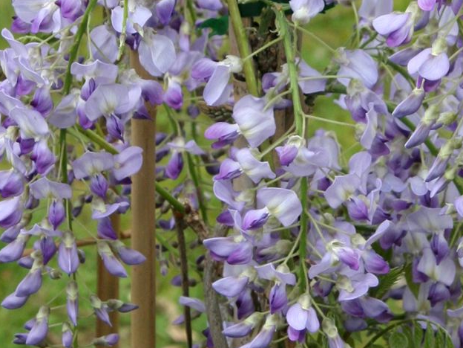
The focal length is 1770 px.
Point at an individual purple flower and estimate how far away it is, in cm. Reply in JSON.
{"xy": [245, 123], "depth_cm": 69.1}
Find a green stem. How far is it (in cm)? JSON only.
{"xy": [232, 4], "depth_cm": 71.6}
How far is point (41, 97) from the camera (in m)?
0.675
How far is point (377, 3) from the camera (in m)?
0.787
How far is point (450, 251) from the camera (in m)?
0.746
